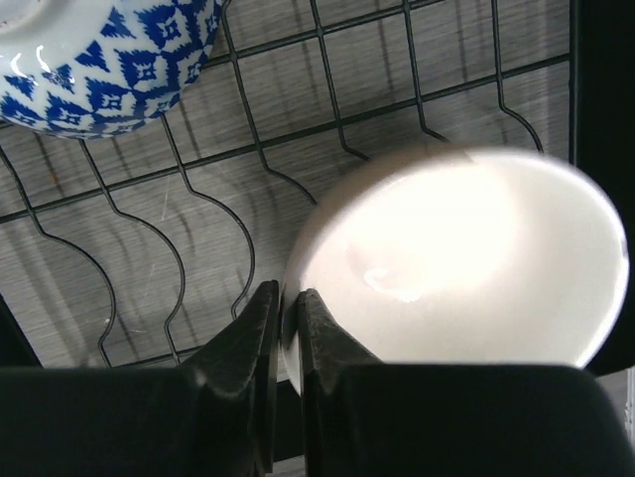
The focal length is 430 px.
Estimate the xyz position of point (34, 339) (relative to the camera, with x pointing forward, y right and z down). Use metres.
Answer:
(0.229, -0.158, 0.056)

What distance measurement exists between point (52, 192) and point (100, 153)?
0.106 feet

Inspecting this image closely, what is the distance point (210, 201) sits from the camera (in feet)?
0.694

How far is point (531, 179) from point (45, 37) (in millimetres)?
154

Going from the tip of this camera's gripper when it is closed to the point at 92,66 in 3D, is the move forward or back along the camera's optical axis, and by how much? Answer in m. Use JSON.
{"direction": "back", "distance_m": 0.022}

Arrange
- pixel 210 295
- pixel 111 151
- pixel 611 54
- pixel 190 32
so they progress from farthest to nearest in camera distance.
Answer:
pixel 210 295 > pixel 111 151 > pixel 611 54 > pixel 190 32

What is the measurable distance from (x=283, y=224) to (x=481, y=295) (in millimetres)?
101

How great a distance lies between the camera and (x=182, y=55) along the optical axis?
0.147m

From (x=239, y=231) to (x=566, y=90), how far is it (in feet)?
0.571

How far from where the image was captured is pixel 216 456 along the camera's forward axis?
0.048 m

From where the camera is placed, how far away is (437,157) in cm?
13.5

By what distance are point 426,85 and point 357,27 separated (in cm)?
4.2

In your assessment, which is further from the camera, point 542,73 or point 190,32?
point 542,73

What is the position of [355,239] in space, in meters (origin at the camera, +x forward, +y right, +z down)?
(0.164, 0.014, 0.001)

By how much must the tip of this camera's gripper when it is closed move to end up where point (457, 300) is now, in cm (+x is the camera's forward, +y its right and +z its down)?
(3.0, 6.8, 0.6)

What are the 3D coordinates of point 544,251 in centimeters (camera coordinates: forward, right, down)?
(16.3, 8.4, 0.5)

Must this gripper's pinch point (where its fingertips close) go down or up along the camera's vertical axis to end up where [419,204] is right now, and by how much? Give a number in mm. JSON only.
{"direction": "up", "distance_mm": 33}

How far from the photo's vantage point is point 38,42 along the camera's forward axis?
117 millimetres

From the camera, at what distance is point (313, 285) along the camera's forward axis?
153mm

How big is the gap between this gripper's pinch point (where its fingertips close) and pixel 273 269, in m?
0.084

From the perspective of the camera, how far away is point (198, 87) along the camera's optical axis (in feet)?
0.637

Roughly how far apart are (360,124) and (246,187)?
0.064 metres

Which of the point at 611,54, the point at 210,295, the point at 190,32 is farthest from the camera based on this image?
the point at 210,295

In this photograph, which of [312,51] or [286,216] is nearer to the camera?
[312,51]

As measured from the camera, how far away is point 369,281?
173 mm

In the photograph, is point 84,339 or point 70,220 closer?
point 70,220

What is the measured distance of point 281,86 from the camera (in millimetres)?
198
